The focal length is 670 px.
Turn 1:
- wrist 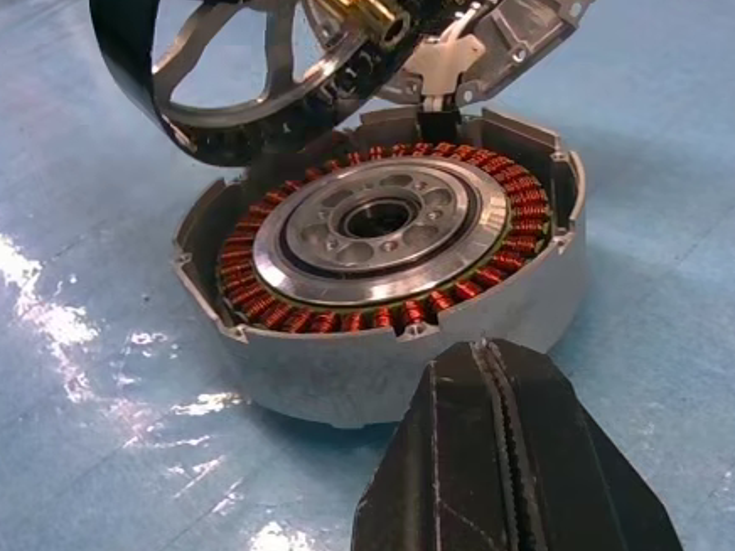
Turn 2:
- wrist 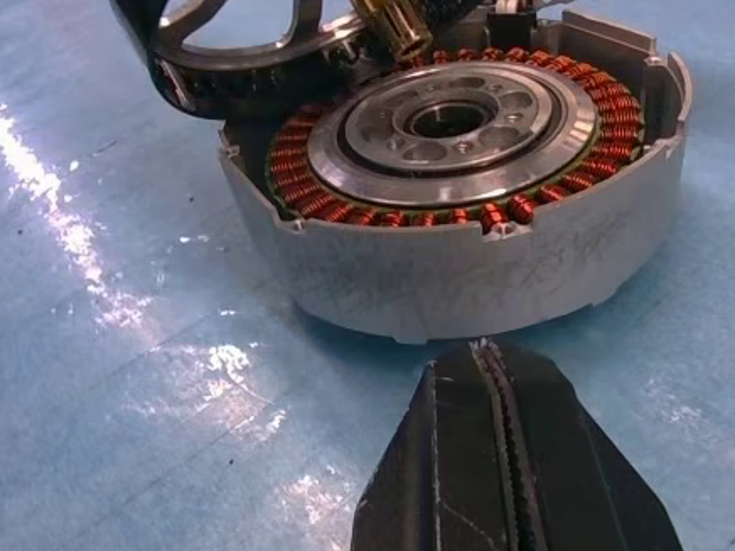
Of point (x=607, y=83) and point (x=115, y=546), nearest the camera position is point (x=115, y=546).
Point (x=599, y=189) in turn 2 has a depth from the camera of 11.0 cm.
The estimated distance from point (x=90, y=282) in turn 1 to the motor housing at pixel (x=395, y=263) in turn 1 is 12.9 cm.
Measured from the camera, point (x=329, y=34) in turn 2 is 14.8 cm away.
